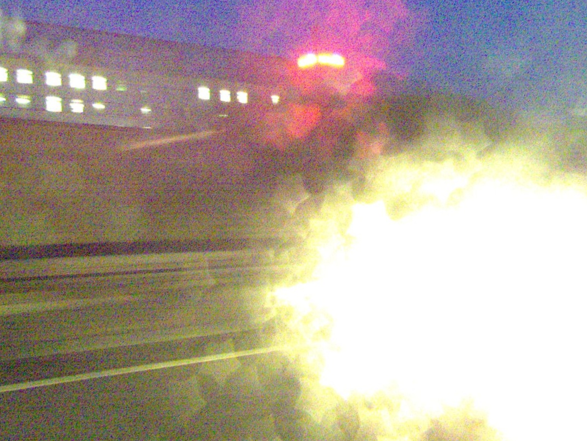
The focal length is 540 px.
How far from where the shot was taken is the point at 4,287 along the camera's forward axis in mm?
5757

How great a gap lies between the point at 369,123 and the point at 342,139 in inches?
28.6

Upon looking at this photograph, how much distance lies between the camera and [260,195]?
25.0ft

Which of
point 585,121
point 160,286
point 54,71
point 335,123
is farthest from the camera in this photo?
point 54,71

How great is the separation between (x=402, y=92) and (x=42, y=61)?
257ft

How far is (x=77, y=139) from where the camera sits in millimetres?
6276

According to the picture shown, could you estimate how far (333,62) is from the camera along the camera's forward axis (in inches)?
319

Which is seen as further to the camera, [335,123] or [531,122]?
[531,122]

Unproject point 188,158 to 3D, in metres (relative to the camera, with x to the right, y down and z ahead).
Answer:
(-1.37, -0.78, 6.98)

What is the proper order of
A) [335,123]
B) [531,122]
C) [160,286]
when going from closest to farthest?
1. [160,286]
2. [335,123]
3. [531,122]

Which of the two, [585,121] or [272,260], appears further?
[585,121]

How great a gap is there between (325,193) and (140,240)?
2873 mm

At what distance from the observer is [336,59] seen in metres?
8.02

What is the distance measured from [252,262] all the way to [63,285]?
2206mm

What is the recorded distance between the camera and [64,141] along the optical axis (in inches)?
245

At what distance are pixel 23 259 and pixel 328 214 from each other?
166 inches

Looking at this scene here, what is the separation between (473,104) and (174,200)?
220 inches

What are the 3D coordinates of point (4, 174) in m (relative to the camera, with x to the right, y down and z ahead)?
(-3.21, -0.49, 5.92)

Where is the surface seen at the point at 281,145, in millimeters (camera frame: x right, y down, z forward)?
(-171, -1027, 7658)

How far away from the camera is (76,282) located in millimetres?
5377

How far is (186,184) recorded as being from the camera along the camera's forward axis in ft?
23.0

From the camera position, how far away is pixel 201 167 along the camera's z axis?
23.4 ft

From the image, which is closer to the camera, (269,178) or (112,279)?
(112,279)
